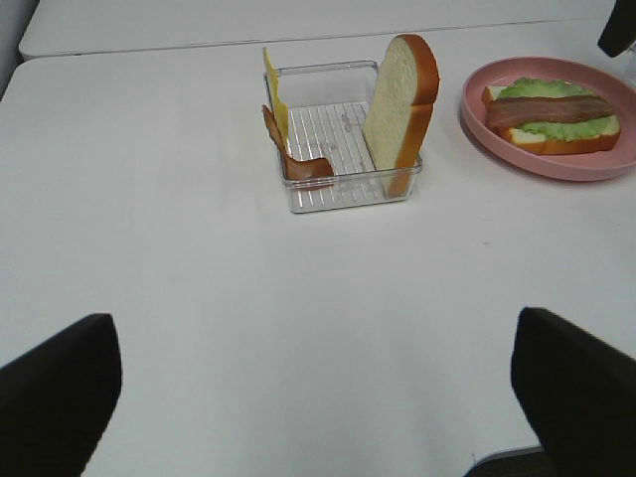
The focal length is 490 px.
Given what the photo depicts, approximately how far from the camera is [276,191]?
19.71 inches

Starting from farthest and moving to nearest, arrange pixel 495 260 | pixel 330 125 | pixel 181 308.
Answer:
pixel 330 125, pixel 495 260, pixel 181 308

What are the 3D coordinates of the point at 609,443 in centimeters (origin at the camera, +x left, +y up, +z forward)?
(-5.1, -4.0, 8.7)

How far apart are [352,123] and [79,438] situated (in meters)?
0.509

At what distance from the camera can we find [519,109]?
543mm

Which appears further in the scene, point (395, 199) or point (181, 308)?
point (395, 199)

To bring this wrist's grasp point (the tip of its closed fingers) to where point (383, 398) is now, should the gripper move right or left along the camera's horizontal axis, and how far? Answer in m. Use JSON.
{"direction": "right", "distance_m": 0.049}

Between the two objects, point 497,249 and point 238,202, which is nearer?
point 497,249

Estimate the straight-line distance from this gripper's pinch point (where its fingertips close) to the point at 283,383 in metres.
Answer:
0.264

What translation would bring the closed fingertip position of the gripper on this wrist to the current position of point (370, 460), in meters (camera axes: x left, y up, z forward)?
(-0.036, -0.132, 0.211)

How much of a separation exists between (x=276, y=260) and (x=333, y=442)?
0.161 m

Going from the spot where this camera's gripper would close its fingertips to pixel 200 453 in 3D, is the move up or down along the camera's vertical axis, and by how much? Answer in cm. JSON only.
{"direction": "down", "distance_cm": 12.8}

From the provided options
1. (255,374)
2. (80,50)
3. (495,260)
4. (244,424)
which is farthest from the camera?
(80,50)

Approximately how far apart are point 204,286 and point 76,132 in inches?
10.52

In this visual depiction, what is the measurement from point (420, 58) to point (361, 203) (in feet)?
0.484

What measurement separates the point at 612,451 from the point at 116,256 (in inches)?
16.71

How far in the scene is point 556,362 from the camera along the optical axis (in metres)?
0.102

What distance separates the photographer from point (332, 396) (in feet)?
1.183

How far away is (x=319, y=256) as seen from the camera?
446 millimetres

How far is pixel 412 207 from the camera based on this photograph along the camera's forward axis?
48.9 centimetres

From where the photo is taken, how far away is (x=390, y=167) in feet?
1.577

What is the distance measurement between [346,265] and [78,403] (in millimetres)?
347

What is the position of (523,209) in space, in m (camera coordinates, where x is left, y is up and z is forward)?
(-0.205, 0.008, 0.489)

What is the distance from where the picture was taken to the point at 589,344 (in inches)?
3.86

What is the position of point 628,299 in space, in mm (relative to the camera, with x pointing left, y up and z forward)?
(-265, -70, 421)

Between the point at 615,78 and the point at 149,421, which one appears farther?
the point at 615,78

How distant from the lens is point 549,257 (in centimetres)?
44.9
